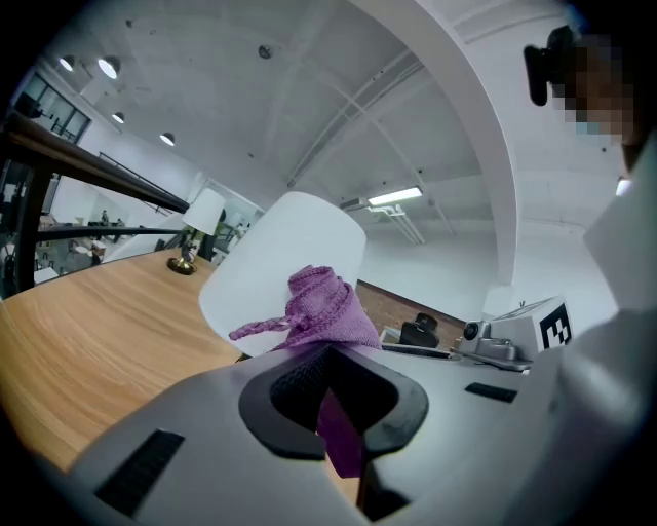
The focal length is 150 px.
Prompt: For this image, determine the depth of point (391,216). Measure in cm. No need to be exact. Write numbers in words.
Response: Three hundred eleven centimetres.

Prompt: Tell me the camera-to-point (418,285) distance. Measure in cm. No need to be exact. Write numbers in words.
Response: Three hundred seventeen centimetres.

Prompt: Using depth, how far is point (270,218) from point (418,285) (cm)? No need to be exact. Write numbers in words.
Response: Three hundred sixty-nine centimetres.

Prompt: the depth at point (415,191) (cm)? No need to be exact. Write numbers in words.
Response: Two hundred eighteen centimetres.

